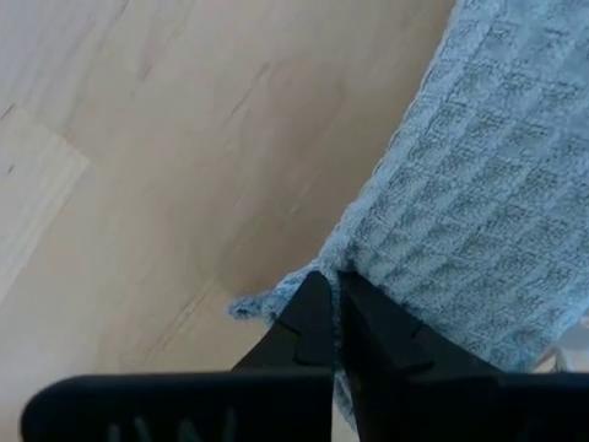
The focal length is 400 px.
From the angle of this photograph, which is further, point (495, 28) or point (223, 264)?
point (223, 264)

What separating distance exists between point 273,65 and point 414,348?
0.228 ft

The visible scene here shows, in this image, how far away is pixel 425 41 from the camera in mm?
91

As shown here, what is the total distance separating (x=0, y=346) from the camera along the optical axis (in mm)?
123

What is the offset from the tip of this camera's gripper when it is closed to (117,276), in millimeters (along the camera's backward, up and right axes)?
(-4, 4, -61)

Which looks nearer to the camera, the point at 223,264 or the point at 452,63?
the point at 452,63

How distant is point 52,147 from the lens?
10.4 centimetres

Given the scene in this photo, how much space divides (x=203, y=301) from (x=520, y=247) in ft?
0.27

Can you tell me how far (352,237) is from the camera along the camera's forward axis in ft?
0.33

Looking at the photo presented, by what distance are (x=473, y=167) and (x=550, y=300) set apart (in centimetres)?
3.7

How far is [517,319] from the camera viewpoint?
9.6cm

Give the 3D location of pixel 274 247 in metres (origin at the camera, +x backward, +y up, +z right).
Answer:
(-0.107, -0.007, -0.005)

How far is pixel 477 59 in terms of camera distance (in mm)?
86

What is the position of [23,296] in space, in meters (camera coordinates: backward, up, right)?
(-0.117, -0.023, -0.081)

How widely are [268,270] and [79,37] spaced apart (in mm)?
75

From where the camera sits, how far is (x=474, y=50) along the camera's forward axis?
0.09 metres

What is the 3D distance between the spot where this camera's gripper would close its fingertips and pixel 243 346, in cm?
3.1

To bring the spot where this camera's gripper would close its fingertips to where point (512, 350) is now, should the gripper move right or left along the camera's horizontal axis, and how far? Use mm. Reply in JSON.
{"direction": "right", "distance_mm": 43}

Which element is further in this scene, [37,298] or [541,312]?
[37,298]

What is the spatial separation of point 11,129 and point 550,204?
0.13 meters

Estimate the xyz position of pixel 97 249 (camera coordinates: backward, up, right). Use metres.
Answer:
(-0.111, -0.008, -0.055)

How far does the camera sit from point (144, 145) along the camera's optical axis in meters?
0.10

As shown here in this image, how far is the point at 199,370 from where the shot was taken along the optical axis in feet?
0.39

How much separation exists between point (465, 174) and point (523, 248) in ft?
0.07
